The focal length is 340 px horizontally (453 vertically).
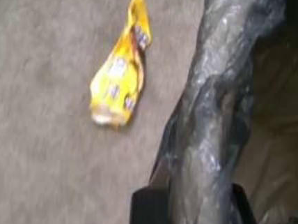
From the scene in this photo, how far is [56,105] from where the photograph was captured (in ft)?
1.822

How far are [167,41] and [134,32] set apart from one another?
0.073 meters

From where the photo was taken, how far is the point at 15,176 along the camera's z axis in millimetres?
487

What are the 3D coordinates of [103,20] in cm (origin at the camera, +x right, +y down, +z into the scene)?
(-8.5, -12.6, 66.0)

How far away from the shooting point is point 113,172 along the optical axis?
50.2 cm

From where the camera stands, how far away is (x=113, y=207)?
1.558 feet

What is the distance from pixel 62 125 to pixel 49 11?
20.6 cm

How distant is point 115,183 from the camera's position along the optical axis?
49.3 centimetres

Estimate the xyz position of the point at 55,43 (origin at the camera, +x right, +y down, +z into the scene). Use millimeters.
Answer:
(-165, -89, 622)

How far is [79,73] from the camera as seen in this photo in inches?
23.34

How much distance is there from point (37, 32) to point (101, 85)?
0.159 metres

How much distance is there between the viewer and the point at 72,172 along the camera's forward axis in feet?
1.630

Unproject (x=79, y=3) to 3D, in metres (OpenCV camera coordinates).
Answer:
(-0.134, -0.153, 0.679)

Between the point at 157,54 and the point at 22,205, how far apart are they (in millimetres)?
298

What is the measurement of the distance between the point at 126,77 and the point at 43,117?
0.140m

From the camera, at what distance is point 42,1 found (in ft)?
2.202

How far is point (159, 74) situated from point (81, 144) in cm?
16.6

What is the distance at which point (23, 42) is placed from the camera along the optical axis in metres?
0.616
